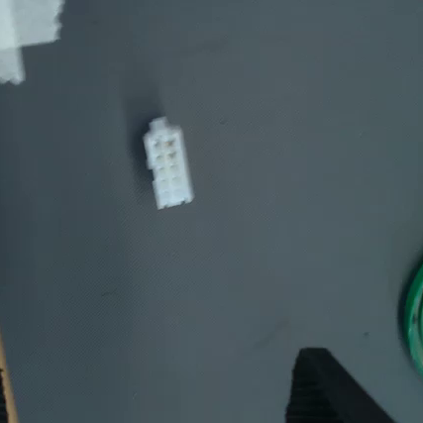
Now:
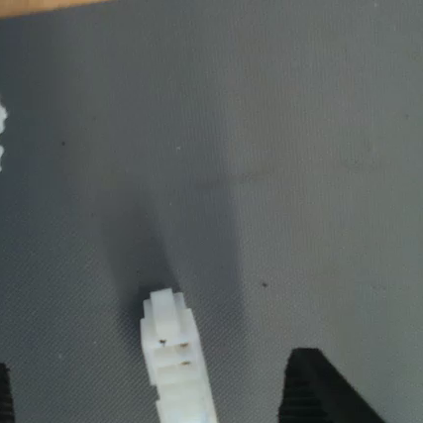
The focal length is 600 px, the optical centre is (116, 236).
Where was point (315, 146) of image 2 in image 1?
[256, 26]
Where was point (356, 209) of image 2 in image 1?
[282, 70]
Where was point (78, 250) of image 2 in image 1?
[104, 96]
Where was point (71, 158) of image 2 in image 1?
[102, 32]
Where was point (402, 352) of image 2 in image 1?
[313, 170]
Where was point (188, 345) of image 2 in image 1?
[173, 142]
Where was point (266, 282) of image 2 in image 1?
[225, 120]
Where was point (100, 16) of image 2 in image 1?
out of view
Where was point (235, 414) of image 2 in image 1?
[204, 214]
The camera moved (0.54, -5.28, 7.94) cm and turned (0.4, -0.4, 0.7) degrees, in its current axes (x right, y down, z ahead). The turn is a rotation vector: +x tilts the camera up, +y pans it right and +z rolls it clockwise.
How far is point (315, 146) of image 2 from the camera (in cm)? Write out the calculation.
In image 1: (256, 26)
Lens distortion: small
Without the rotation = (256, 26) rotated by (-0.4, 0.4, -0.7) degrees = (258, 29)
Shift in y = 29 - 146 = -117 px
Pixels from centre = 29 - 236 = -207 px
Depth = (focal length * move down - pixels from centre * move ahead) / shift = (600 * (-5.28) - (-207) * 7.94) / (-117) = (-3168 - (-1643.58)) / (-117) = -1524.42 / (-117) = 13.0 cm
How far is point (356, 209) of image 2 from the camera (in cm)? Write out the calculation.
In image 1: (282, 70)
Lens distortion: small
Without the rotation = (282, 70) rotated by (-0.4, 0.4, -0.7) degrees = (284, 72)
Shift in y = 72 - 209 = -137 px
Pixels from centre = 72 - 236 = -164 px
Depth = (focal length * move down - pixels from centre * move ahead) / shift = (600 * (-5.28) - (-164) * 7.94) / (-137) = (-3168 - (-1302.16)) / (-137) = -1865.84 / (-137) = 13.6 cm
